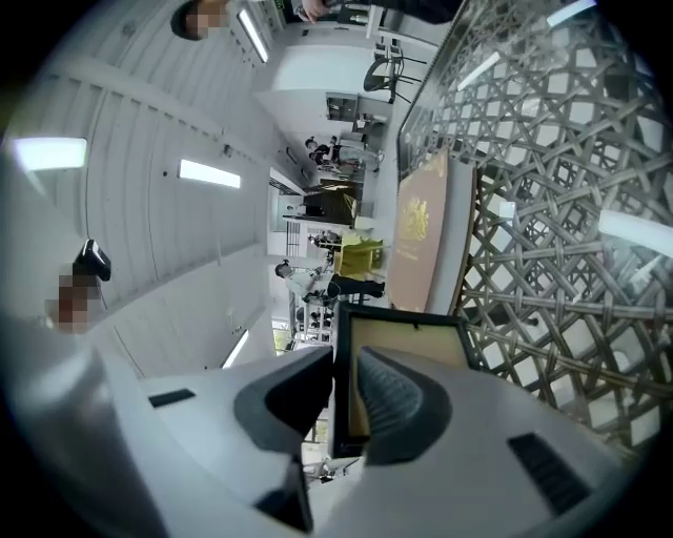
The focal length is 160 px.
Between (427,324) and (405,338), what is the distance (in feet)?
0.08

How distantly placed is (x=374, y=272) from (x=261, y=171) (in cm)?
351.2

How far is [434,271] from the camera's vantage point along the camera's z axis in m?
0.16

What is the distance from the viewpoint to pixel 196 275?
1.80 meters

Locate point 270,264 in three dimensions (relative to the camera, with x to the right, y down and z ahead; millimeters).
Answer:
(-1885, -75, 3901)

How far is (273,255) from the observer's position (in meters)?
3.88

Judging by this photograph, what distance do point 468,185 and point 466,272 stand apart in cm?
10.7

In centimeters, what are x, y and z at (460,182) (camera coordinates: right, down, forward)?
(13.3, -9.7, 14.3)

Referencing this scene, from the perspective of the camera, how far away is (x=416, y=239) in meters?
0.20

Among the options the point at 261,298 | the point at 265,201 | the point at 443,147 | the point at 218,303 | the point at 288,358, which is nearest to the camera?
the point at 288,358

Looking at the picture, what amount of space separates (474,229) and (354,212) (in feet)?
11.50

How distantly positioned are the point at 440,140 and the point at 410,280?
10.31 inches

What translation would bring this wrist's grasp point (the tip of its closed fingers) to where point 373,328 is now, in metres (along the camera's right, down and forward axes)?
(0.032, -0.004, 0.014)

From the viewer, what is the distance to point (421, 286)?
0.596 feet

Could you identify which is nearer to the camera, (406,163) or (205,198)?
(406,163)

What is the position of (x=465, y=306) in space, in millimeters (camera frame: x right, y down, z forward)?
(154, 50, 167)

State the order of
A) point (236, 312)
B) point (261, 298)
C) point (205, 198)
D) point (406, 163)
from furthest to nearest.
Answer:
point (261, 298)
point (236, 312)
point (205, 198)
point (406, 163)

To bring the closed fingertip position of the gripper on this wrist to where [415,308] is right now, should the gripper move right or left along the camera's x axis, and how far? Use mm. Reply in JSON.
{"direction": "right", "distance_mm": 100}

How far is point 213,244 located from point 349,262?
2.33m

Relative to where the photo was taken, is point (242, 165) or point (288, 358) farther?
point (242, 165)

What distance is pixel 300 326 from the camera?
4103 millimetres

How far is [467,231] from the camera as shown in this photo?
156 mm

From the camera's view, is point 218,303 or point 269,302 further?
point 269,302

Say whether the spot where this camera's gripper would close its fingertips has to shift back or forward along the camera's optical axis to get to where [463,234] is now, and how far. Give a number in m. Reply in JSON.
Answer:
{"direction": "forward", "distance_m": 0.050}

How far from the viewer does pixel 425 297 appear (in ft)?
0.56

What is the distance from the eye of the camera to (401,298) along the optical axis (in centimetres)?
23.4

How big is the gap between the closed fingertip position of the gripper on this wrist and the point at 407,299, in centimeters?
14.5
